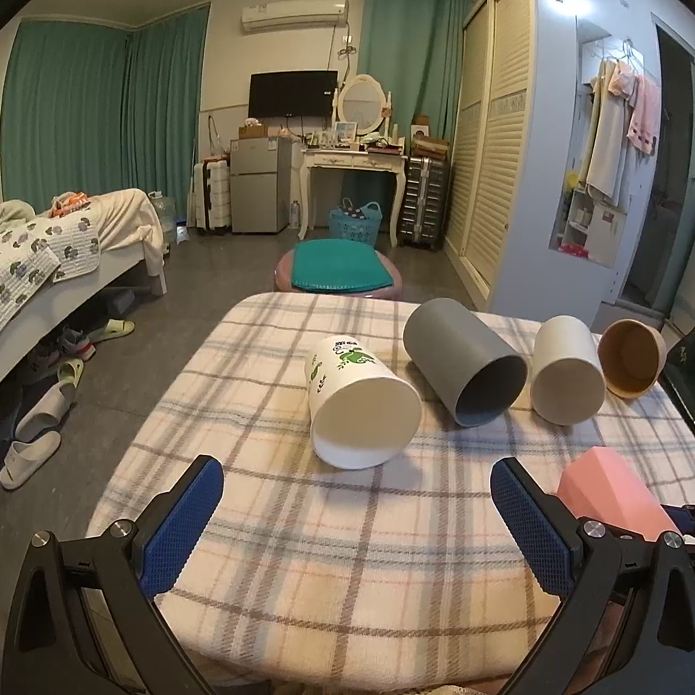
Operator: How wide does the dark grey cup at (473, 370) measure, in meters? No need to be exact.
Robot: 0.07 meters or so.
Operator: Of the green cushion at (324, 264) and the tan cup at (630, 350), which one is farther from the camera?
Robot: I think the green cushion.
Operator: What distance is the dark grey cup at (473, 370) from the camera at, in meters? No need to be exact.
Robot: The depth is 0.22 meters.
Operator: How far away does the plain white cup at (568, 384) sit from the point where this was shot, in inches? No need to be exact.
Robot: Close to 9 inches.
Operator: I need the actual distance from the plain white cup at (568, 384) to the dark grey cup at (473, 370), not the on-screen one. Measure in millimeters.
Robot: I'd say 101 millimeters.
